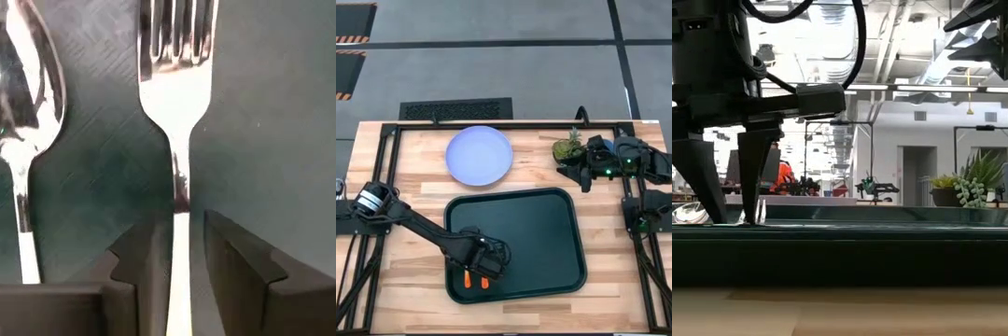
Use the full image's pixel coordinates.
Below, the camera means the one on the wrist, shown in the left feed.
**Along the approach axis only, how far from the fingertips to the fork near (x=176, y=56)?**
0.6 inches from the fingertips.

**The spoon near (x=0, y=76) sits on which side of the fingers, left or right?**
The spoon near (x=0, y=76)? left.

